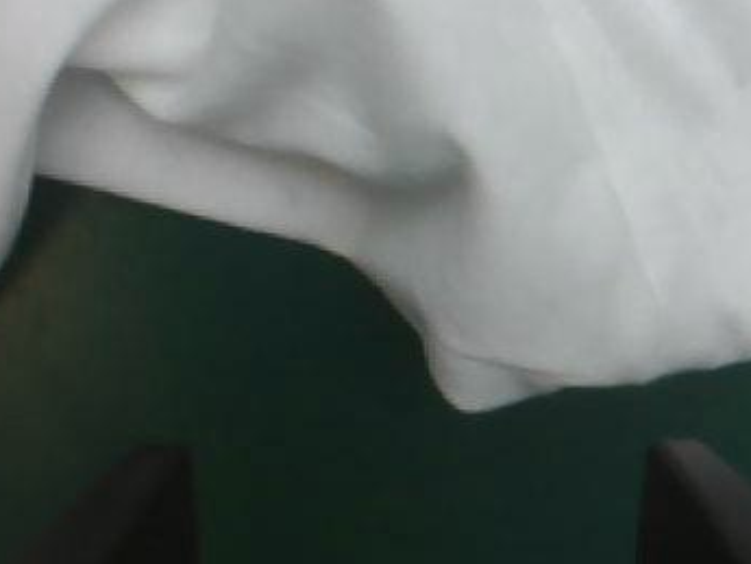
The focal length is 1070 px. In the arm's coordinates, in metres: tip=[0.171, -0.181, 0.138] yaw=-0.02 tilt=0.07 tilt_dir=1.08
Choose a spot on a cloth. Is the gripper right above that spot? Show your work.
Cloth: at (658, 70)
Going straight down, the gripper lands at: (412, 327)
Gap right in the picture ≈ 0.039 m
Gap up in the picture ≈ 0.040 m
Picture right, in the arm's axes = (cos(yaw), sin(yaw)) = (cos(-0.02), sin(-0.02)) = (1.000, -0.020)
Picture up, in the arm's axes = (-sin(yaw), cos(yaw)) = (0.020, 1.000)
Move = gap right × picture right + gap up × picture up = 0.039 × (1.000, -0.020) + 0.040 × (0.020, 1.000) = (0.040, 0.039) m
New position = tip + move = (0.171, -0.181) + (0.040, 0.039) = (0.211, -0.142) m
Distance to move = √(0.040² + 0.039²) = 0.056 m
Lined up (within 0.02 m)? 0.056 ≥ 0.02, so no
